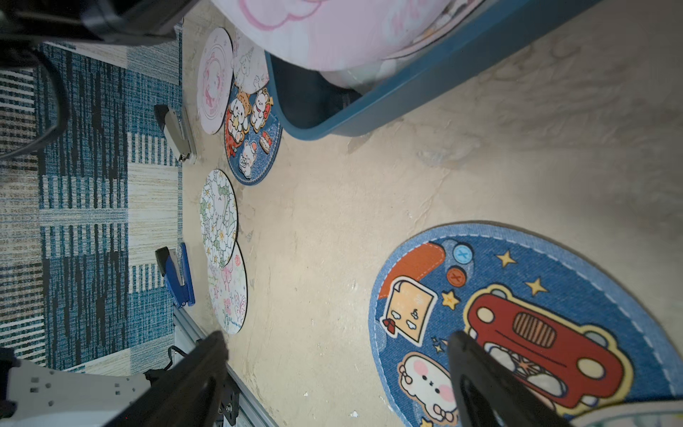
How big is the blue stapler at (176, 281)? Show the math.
Real size ~ 13.7 cm
Edge pixels: (170, 249), (181, 306)
Size in the image = sqrt((181 - 170)**2 + (306 - 249)**2) = 58 px
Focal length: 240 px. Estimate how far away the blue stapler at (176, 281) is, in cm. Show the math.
Depth = focal length * real size / size in the image = 240 * 13.7 / 58 = 56.7 cm
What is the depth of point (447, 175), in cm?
18.2
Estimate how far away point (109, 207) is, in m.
0.596
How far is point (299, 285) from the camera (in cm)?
30.7
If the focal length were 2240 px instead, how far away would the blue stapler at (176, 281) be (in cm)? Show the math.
Depth = focal length * real size / size in the image = 2240 * 13.7 / 58 = 529.1 cm
